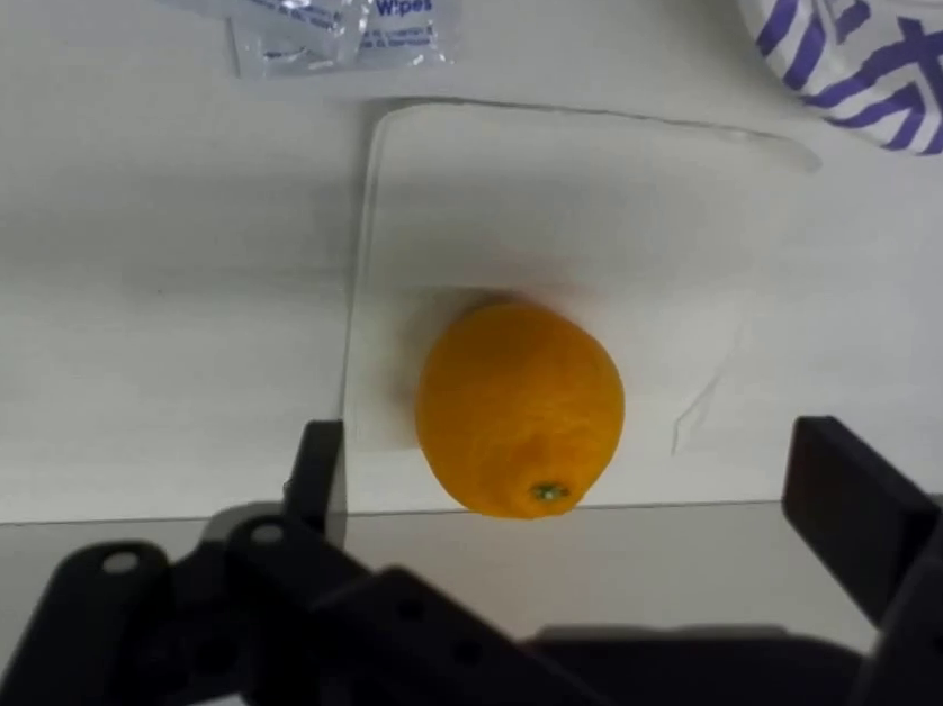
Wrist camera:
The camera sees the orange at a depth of 223 mm.
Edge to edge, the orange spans 61 mm.
